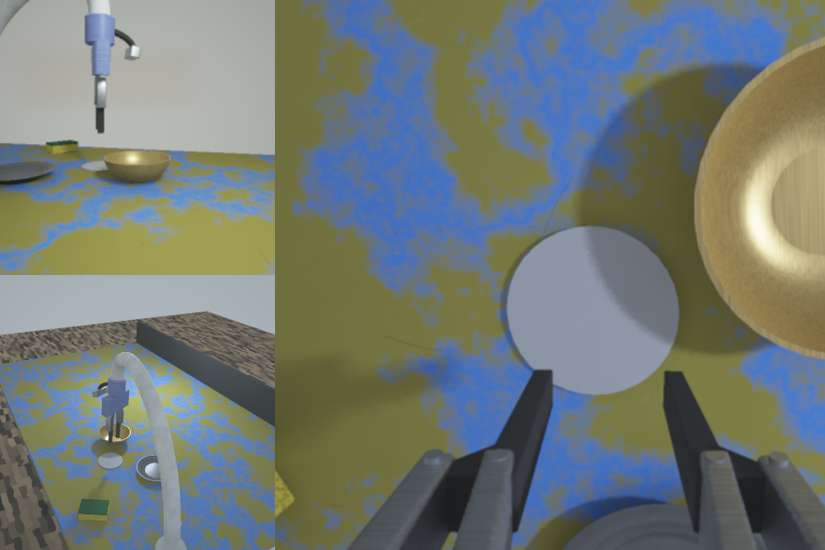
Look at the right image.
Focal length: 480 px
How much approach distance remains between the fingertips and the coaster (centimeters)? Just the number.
9.0
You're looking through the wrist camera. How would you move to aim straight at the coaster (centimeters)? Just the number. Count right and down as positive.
-0.9, -0.8
